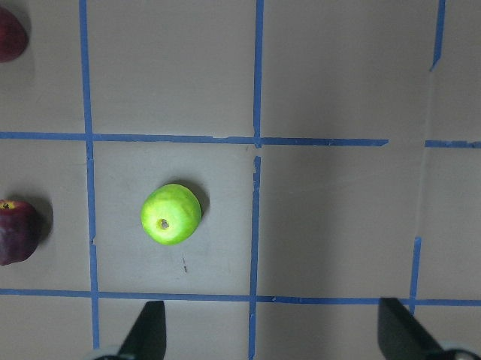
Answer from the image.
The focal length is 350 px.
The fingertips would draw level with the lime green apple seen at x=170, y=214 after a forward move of 284 mm.
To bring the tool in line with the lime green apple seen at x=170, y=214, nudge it left.
